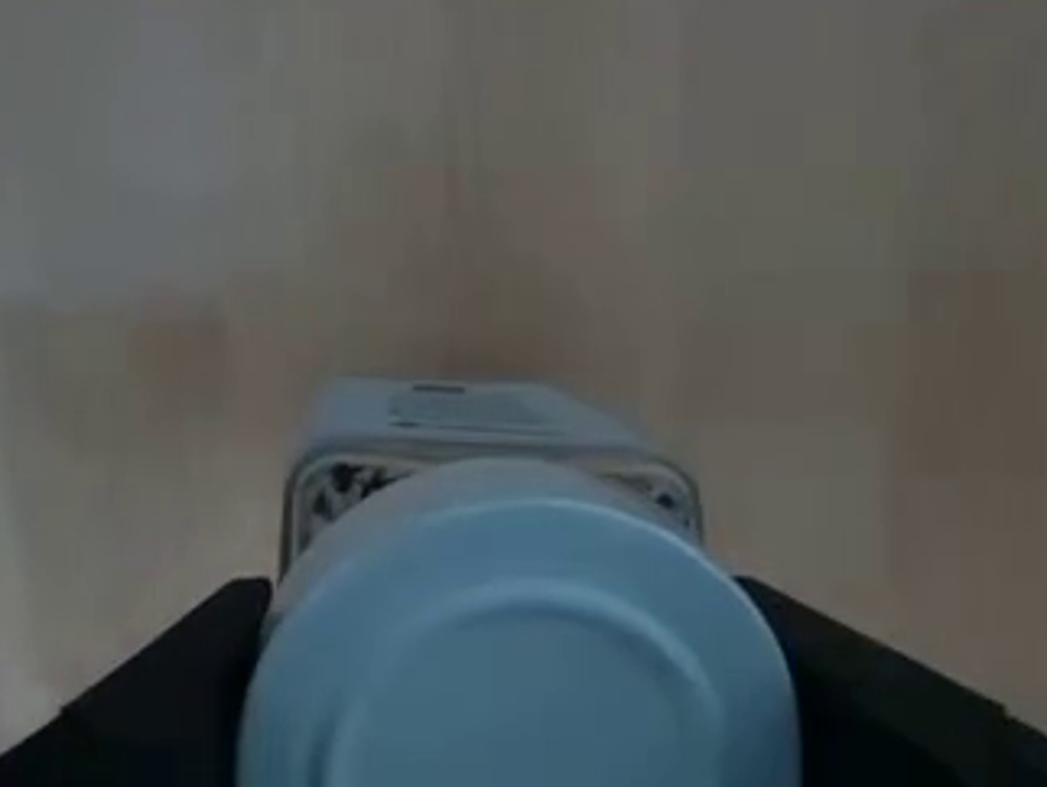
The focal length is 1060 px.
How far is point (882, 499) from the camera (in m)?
0.21
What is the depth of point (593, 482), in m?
0.09
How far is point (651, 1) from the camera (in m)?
0.19
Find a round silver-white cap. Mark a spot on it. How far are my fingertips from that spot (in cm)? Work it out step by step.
Where the fingertips would meet: pixel (495, 624), depth ≈ 10.9 cm
Round silver-white cap: pixel (508, 739), depth ≈ 8.2 cm
Ahead = object depth − fingertip depth = 8.2 − 10.9 = -2.7 cm
Right of the fingertips ≈ -0.1 cm
Down from the fingertips ≈ 0.5 cm
Total distance = √(ahead² + right² + down²) = √((-2.7)² + (-0.1)² + 0.5²) = 2.7 cm
